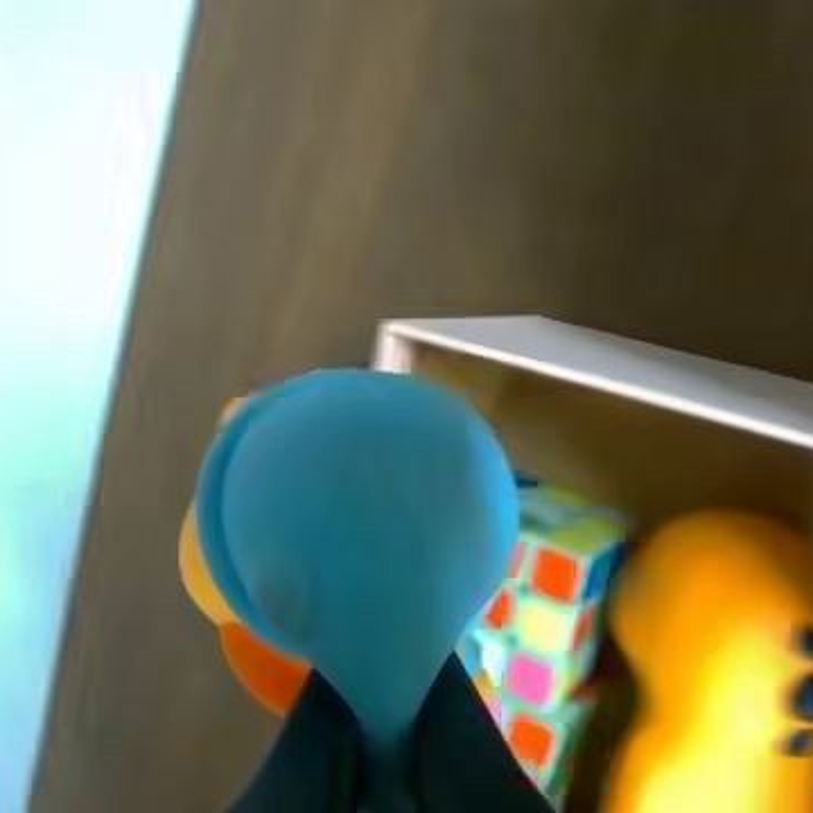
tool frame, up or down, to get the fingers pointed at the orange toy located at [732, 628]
down
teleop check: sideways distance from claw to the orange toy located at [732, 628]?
0.10 m right
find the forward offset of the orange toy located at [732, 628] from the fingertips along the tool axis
0.09 m
